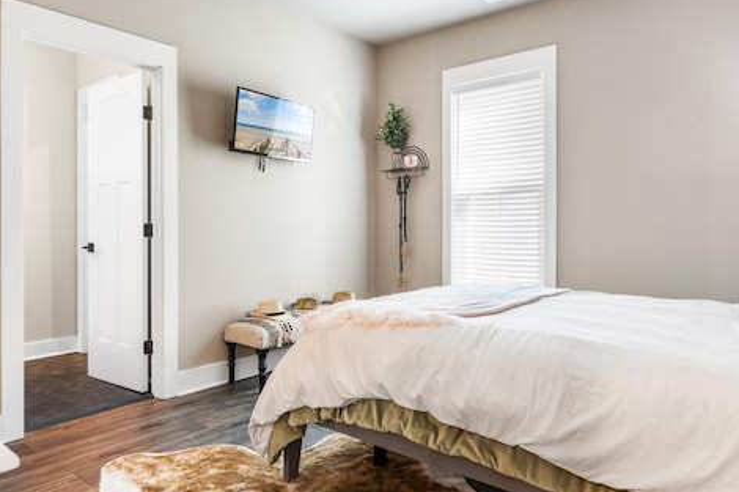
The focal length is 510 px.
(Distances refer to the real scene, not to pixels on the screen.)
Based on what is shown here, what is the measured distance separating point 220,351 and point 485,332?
100 inches

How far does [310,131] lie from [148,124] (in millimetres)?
1225

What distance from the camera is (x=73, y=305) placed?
4.83m

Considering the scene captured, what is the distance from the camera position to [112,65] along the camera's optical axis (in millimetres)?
4280

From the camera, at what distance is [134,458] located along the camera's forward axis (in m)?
2.50

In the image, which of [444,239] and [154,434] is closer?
[154,434]

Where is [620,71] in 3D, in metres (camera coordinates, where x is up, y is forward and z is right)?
(1.25, 3.52, 1.79)

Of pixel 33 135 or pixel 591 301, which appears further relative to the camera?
pixel 33 135

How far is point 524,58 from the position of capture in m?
3.96

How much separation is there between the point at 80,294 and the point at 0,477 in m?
2.53

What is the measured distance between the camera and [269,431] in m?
2.15

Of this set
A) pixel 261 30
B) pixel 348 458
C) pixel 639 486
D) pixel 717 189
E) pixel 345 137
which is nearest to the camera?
pixel 639 486

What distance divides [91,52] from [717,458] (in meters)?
3.50

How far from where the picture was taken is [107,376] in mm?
3837

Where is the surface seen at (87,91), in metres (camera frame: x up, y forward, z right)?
(1.30, 4.33, -2.37)

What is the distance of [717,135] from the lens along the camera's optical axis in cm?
316

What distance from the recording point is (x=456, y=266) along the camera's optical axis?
4477 mm

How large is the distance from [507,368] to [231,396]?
7.77ft

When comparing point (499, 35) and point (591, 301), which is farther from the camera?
point (499, 35)

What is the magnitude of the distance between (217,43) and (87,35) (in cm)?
91

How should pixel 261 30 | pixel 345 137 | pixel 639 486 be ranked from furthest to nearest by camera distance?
1. pixel 345 137
2. pixel 261 30
3. pixel 639 486

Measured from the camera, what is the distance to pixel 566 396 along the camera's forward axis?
4.83 feet

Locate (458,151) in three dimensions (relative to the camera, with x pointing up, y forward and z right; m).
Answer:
(0.84, 4.43, 0.79)
